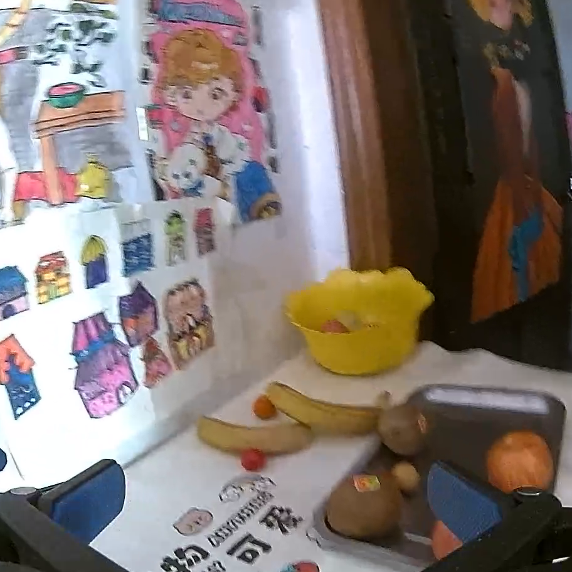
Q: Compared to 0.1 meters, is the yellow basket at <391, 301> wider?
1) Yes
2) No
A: 1
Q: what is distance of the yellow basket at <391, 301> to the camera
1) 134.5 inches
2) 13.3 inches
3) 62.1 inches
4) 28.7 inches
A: 4
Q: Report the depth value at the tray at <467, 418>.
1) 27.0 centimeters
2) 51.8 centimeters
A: 2
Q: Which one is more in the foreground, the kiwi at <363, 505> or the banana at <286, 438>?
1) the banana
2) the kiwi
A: 2
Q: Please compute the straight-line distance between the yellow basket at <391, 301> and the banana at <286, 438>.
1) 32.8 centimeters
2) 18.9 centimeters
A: 1
